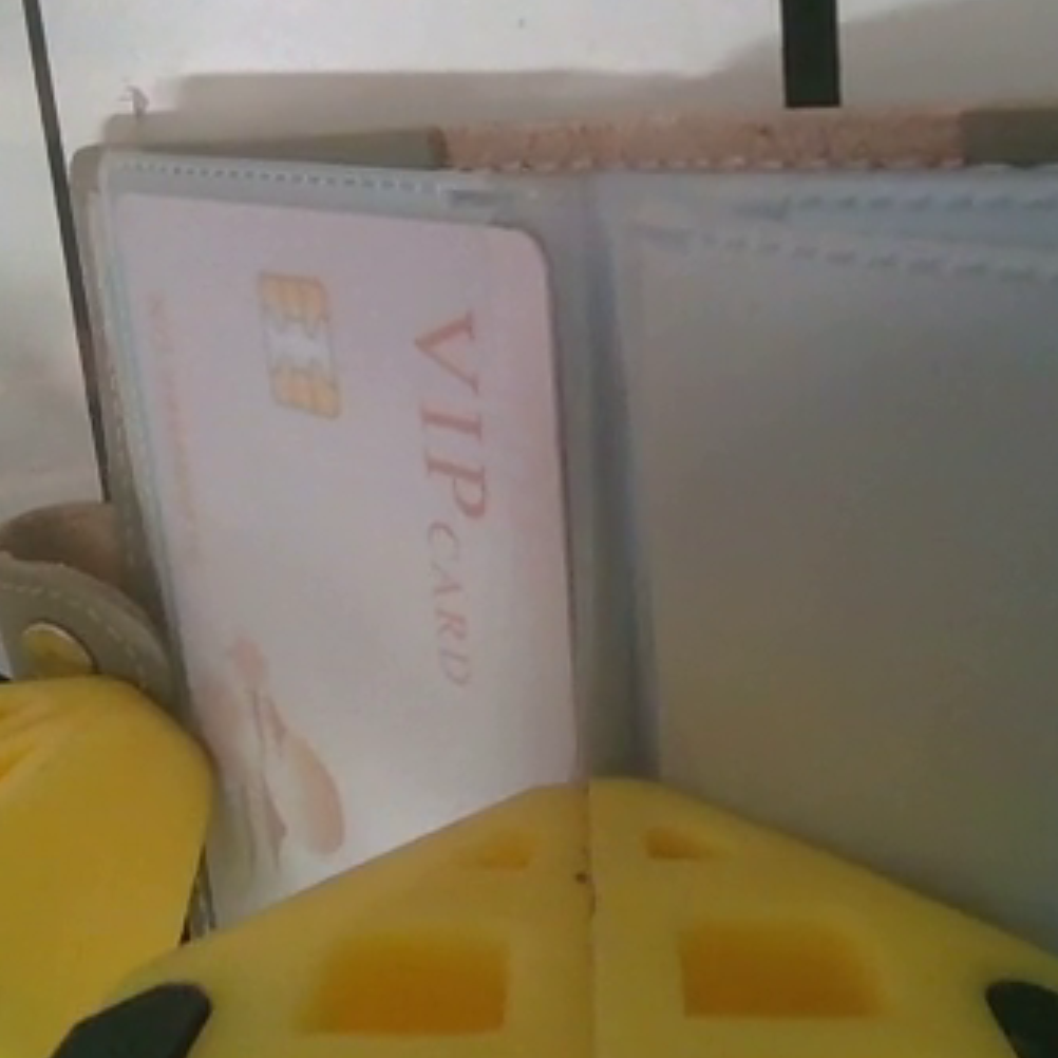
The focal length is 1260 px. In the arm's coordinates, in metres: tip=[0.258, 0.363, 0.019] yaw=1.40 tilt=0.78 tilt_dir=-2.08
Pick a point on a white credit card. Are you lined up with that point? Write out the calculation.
White credit card: pixel (346, 416)
Going straight down, the gripper lands at: (659, 810)
Offset right in the image ≈ -0.022 m
Offset up in the image ≈ 0.031 m
Image right, in the arm's axes = (cos(yaw), sin(yaw)) = (cos(1.40), sin(1.40)) = (0.170, 0.985)
Image up, in the arm's axes = (-sin(yaw), cos(yaw)) = (-0.985, 0.170)
Move = offset right * image right + offset up * image up = -0.022 * (0.170, 0.985) + 0.031 * (-0.985, 0.170) = (-0.034, -0.016) m
New position = tip + move = (0.258, 0.363) + (-0.034, -0.016) = (0.224, 0.347) m
Length of the move = sqrt((-0.034)^2 + (-0.016)^2) = 0.038 m
Lined up (within 0.02 m)? 0.038 >= 0.02, so no
